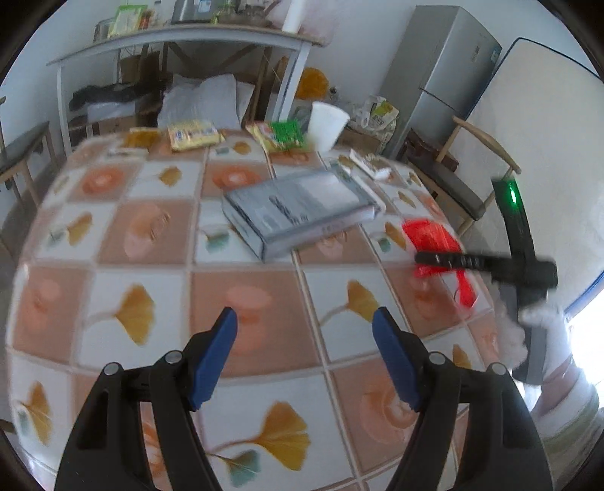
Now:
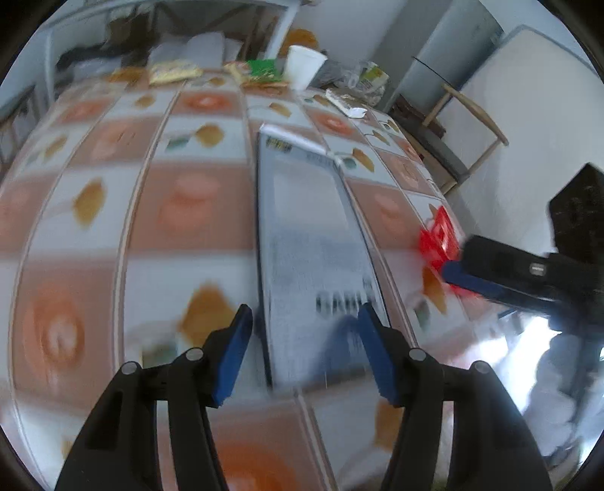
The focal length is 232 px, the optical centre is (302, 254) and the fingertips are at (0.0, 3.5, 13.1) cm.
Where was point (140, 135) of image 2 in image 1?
[175, 226]
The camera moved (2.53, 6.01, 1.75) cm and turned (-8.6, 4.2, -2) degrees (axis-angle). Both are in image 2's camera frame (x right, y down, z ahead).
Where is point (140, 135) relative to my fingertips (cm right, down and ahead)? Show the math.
Same point in image 1: (175, 226)
Lens distortion: too large to triangulate
Depth by eye ≈ 17.2 cm
Right of the camera ≈ -16.5 cm
Down from the camera ≈ -12.2 cm
From the fingertips = (right, down, depth) − fingertips = (-16.5, -12.2, 17.2) − (0.0, 3.5, 13.1) = (-16.5, -15.7, 4.1) cm
Would the fingertips close on that exact spot? no
